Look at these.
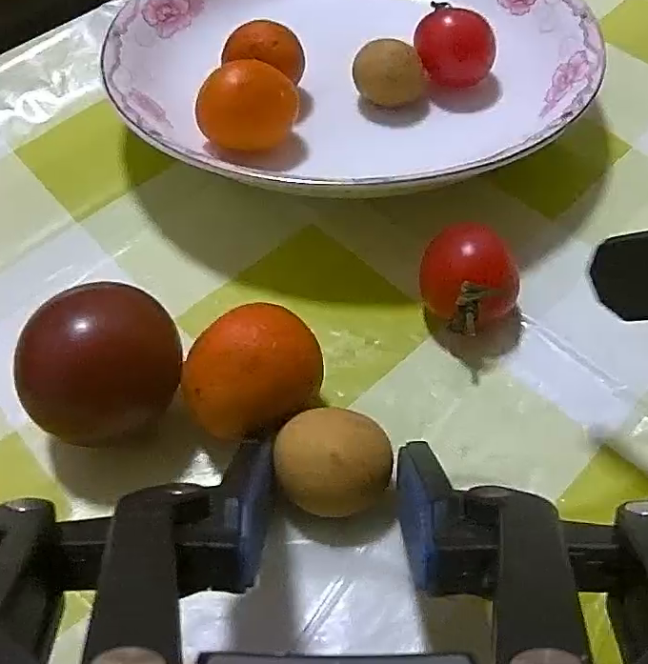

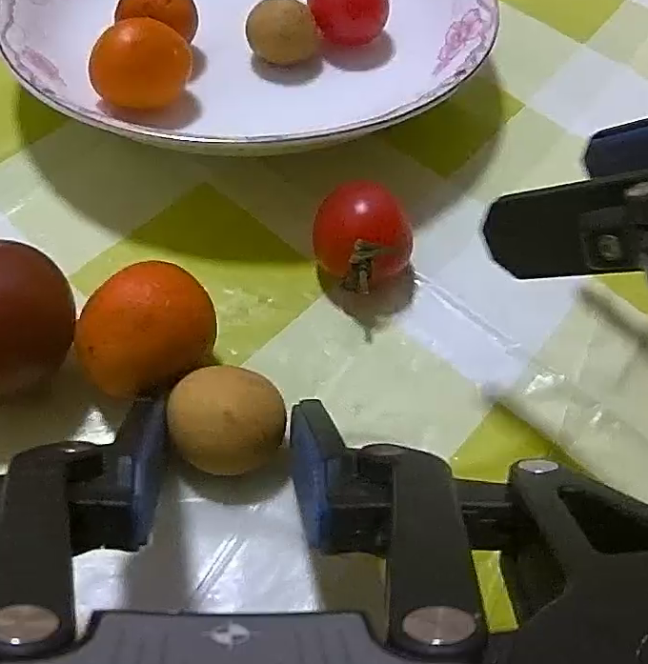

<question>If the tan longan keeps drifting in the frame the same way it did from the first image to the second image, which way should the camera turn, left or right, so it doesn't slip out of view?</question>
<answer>Left.</answer>
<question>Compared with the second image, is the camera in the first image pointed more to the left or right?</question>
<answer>Left.</answer>
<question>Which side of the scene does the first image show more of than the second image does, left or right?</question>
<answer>Left.</answer>
